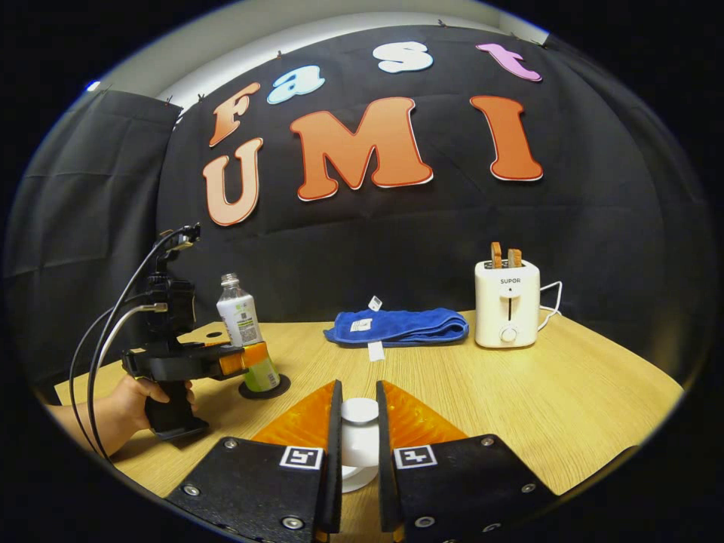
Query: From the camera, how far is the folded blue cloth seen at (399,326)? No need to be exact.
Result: 18 inches
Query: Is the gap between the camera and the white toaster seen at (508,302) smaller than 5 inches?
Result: No
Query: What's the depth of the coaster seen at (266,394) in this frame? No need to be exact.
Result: 11 inches
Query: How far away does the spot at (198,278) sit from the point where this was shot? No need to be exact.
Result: 29 inches
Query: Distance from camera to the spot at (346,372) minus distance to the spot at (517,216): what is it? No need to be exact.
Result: -5 inches
